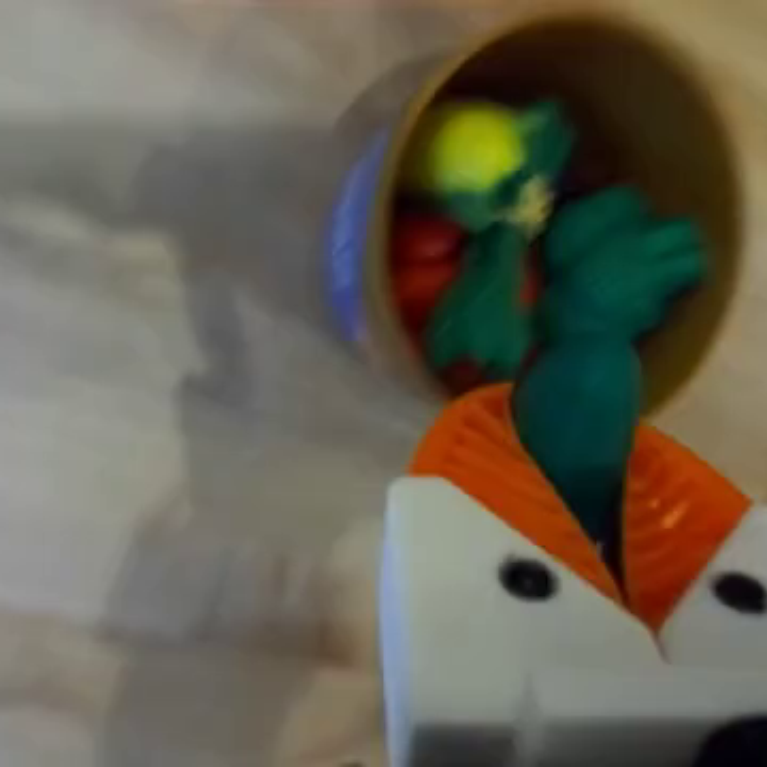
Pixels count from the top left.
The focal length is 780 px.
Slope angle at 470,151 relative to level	55°
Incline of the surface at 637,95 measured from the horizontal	76°
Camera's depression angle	68°
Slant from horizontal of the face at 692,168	77°
